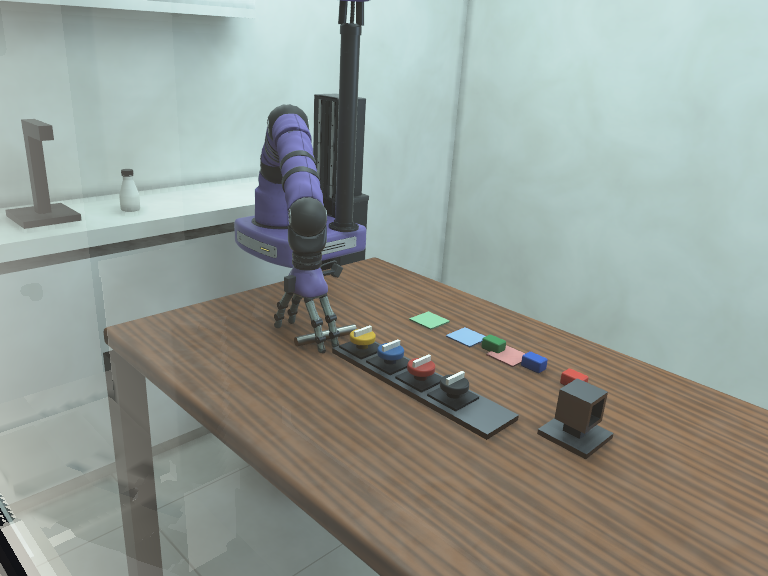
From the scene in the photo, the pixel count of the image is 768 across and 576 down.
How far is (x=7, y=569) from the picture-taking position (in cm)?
107.4
